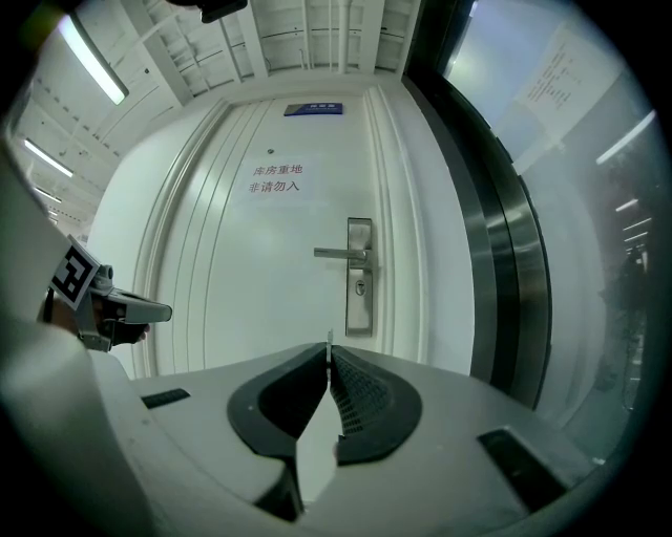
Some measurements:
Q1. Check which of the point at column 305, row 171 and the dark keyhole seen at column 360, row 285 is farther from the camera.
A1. the point at column 305, row 171

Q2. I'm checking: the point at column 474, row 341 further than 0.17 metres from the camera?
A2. yes

